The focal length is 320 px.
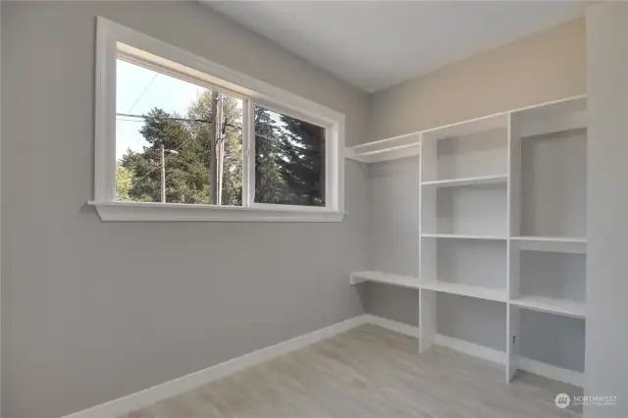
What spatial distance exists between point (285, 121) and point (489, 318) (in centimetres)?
228

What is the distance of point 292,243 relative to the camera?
2.63 metres

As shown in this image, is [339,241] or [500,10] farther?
[339,241]

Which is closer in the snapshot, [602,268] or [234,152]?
[602,268]

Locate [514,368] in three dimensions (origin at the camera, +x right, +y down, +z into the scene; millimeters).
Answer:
(1359, 1080, 2188)

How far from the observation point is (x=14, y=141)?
1438mm

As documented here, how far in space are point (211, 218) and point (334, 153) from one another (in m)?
1.40

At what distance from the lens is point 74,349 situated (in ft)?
5.26

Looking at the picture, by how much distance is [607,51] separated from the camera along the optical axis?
1619mm

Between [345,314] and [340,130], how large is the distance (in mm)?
1758

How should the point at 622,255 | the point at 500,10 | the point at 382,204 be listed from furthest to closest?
the point at 382,204 > the point at 500,10 > the point at 622,255

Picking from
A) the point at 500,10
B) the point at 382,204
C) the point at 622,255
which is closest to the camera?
the point at 622,255

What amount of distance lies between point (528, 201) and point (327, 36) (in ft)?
6.21

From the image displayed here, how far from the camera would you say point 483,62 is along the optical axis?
258cm

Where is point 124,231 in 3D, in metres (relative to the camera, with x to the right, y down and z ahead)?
(-1.03, 0.12, 1.75)

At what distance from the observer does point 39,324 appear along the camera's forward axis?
151 centimetres

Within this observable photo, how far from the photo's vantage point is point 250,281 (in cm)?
234

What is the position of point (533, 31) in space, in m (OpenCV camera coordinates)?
(1.55, -1.25, 2.29)

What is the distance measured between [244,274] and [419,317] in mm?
1501

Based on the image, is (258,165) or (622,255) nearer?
(622,255)

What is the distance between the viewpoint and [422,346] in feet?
8.55

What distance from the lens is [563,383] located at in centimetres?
212

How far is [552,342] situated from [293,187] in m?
2.20
